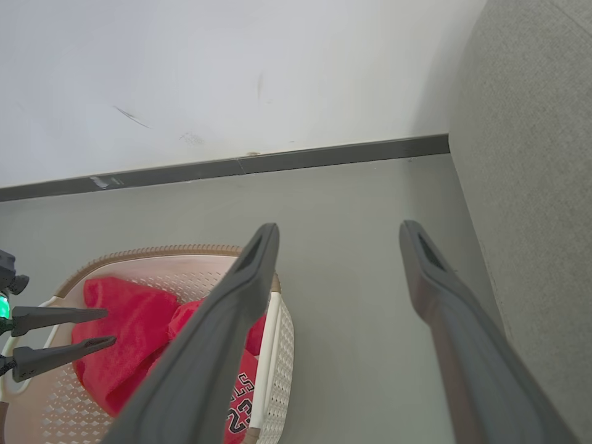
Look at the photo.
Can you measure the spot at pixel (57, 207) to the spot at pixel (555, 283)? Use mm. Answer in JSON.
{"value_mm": 946}

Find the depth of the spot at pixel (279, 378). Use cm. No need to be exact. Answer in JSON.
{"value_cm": 30}

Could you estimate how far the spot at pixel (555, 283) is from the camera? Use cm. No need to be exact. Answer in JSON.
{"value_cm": 17}

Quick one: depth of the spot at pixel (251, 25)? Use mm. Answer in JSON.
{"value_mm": 413}

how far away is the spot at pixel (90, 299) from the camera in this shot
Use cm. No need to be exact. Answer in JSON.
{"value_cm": 39}

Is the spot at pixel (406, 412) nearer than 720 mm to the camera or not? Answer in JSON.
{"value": true}

